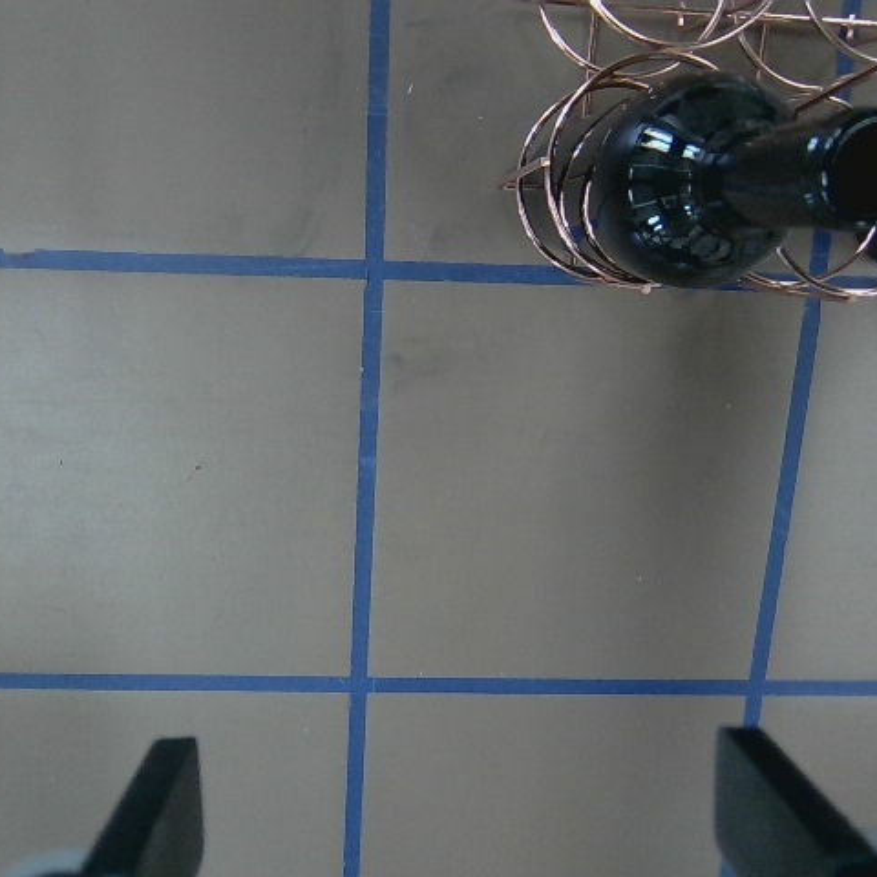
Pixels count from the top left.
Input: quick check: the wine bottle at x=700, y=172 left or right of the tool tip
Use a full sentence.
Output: Relative to my fingers, the wine bottle at x=700, y=172 is on my right.
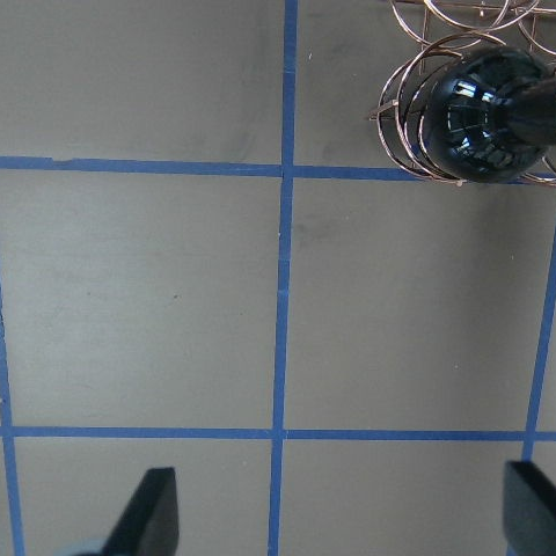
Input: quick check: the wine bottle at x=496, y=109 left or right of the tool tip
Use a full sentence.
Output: Relative to my fingers, the wine bottle at x=496, y=109 is on my right.
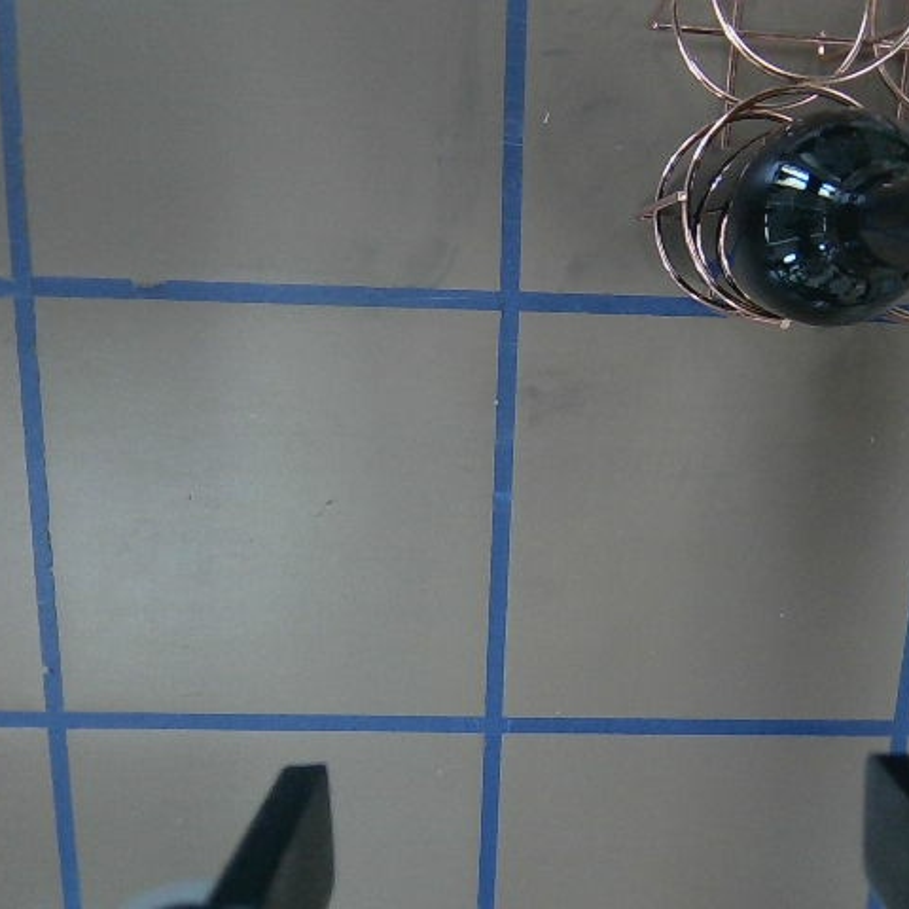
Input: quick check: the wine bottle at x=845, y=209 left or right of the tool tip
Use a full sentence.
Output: Relative to my fingers, the wine bottle at x=845, y=209 is on my right.
